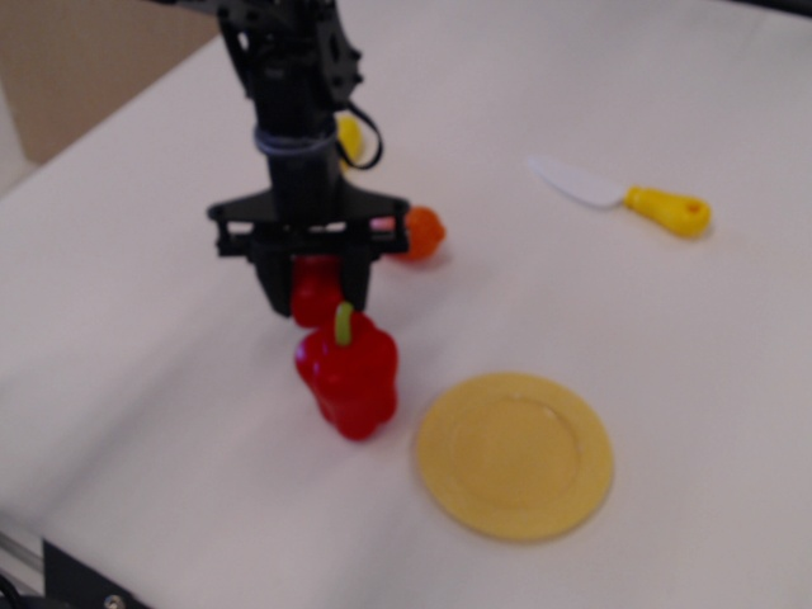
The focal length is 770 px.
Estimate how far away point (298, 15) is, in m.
0.309
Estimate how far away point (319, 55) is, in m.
0.320
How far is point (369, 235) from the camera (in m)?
0.398
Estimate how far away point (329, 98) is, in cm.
34.1
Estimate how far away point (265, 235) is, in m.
0.400
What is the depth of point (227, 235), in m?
0.404
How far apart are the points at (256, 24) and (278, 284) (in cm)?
14.7
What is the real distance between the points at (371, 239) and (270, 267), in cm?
5.4
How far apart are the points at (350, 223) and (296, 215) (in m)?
0.037
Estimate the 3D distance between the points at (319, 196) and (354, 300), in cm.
6.9
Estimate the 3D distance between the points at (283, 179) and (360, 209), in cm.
4.3
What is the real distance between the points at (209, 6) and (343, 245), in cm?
14.7
